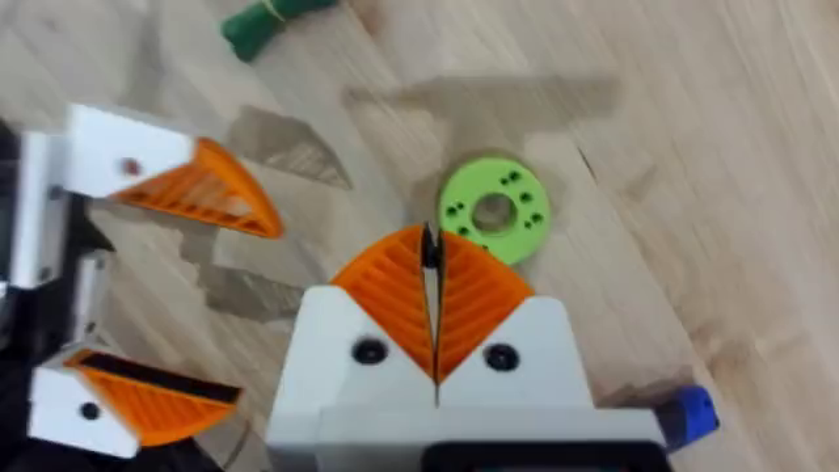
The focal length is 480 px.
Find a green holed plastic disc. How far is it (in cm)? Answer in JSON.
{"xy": [493, 211], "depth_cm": 40.4}
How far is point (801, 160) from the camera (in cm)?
38.8
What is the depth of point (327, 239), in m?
0.41
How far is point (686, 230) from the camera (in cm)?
40.5
